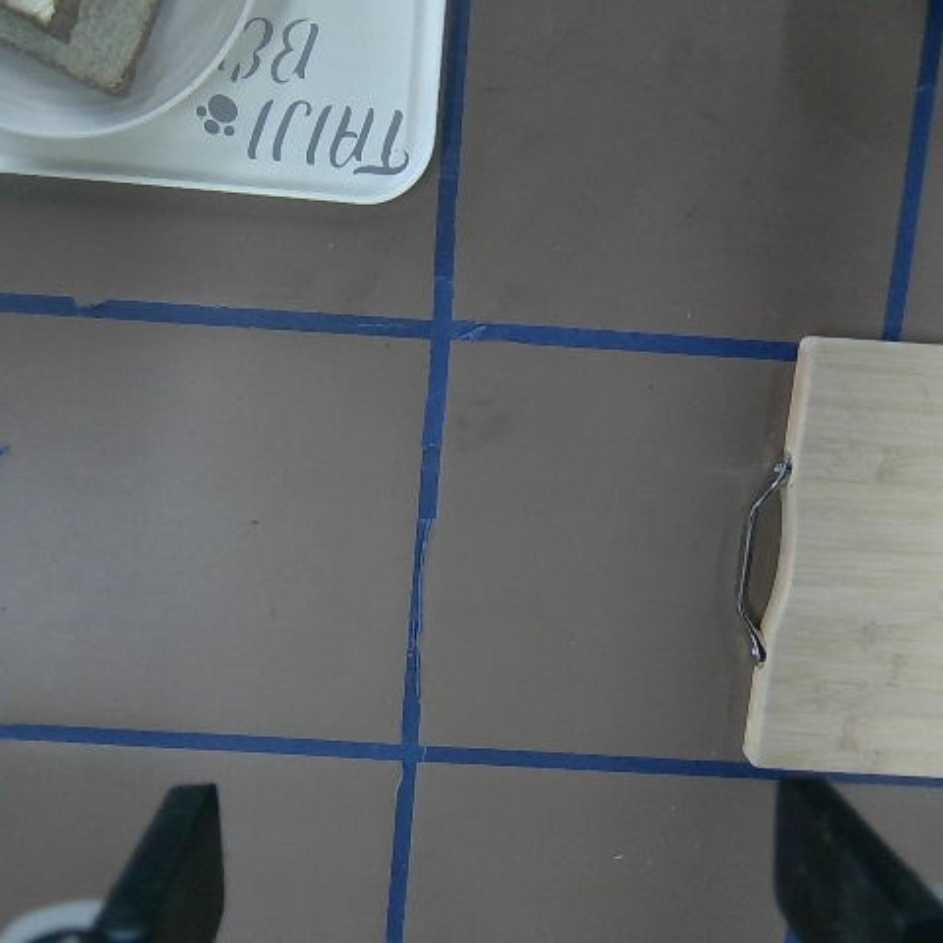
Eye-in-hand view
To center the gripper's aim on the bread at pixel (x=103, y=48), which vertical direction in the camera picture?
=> In the picture, up.
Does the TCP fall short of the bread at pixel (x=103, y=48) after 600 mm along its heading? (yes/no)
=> No
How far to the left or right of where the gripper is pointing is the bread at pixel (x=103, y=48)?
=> 162 mm left, approximately.
